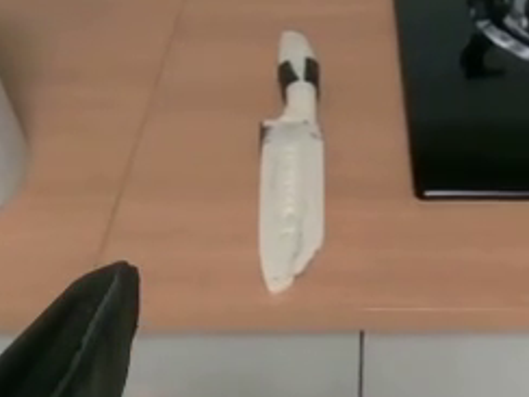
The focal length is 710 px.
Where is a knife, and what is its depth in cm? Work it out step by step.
Location: (291, 185)
Endpoints: (261, 162), (324, 162)
Apparent size = 324 - 261 = 63 px
True size ≈ 4.3 cm
Distance = focal length × true size / apparent size = 710 × 4.3 / 63 = 48.5 cm
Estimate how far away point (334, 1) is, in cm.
66.7
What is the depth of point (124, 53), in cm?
59.1
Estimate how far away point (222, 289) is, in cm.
42.6
